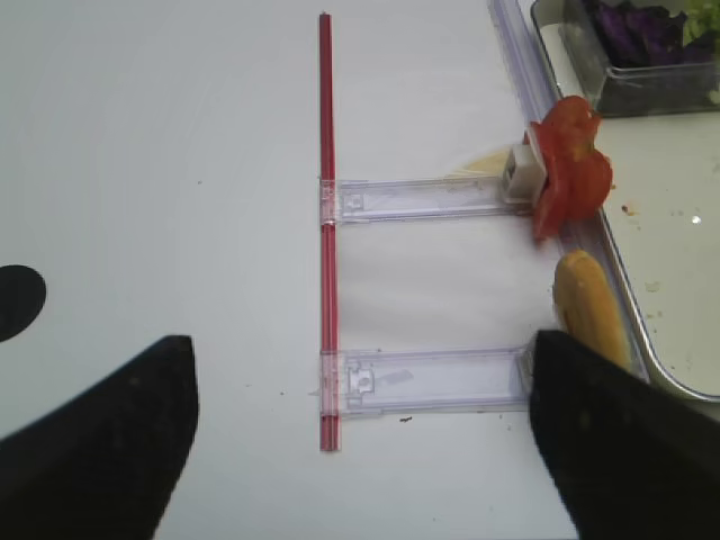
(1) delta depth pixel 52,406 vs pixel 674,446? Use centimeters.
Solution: 26
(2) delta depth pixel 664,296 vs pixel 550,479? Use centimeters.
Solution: 5
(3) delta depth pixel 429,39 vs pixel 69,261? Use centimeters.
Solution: 12
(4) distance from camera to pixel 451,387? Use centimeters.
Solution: 33
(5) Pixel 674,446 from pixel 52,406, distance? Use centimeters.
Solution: 36
